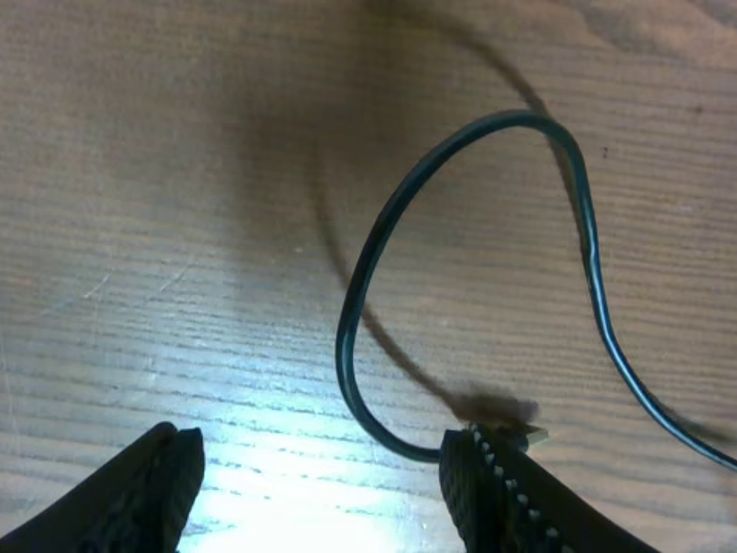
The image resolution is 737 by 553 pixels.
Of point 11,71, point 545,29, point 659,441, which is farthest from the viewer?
point 659,441

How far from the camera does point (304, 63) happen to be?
0.167 metres

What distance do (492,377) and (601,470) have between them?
2.39 inches

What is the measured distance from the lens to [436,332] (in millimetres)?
186

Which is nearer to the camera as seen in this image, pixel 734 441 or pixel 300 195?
pixel 300 195

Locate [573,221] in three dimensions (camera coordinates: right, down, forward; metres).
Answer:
(0.075, -0.020, 0.190)

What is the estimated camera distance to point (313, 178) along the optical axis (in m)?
0.172

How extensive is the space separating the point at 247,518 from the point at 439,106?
16.5 cm

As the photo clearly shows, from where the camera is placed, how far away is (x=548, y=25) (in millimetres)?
180

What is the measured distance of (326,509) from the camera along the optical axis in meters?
0.186

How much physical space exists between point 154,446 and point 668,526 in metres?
0.217

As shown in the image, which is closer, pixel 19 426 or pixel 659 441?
pixel 19 426

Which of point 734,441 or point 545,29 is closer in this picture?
point 545,29

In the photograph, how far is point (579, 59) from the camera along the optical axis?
7.23 inches

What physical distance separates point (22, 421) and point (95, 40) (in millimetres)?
133

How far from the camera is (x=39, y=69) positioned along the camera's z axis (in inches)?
6.02

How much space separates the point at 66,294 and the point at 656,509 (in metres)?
0.240

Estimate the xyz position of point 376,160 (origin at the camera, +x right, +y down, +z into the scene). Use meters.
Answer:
(0.002, -0.040, 0.175)

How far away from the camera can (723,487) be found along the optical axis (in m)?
0.214

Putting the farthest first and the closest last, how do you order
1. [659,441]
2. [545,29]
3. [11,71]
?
[659,441] > [545,29] > [11,71]

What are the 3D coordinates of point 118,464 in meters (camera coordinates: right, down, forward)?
(-0.038, 0.028, 0.072)

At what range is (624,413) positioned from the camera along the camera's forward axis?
20.2 centimetres

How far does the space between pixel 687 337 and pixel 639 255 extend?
3.9 cm
